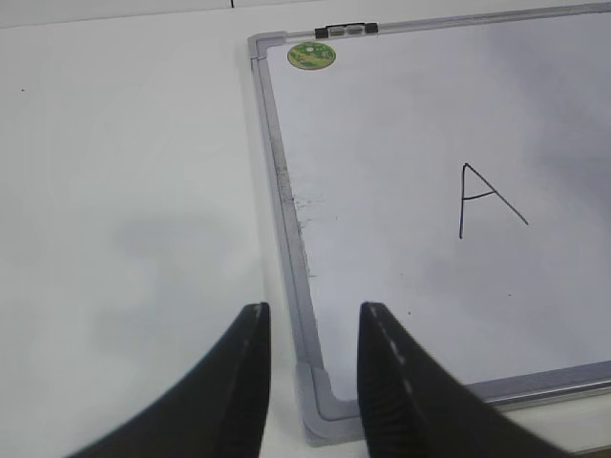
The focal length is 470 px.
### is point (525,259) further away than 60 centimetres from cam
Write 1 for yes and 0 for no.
0

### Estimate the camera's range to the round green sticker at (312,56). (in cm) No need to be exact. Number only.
54

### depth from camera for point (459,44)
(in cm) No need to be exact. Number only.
55

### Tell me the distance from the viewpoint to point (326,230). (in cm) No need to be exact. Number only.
38

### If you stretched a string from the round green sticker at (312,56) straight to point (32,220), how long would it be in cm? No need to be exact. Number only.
33

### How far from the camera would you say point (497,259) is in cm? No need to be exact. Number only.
37

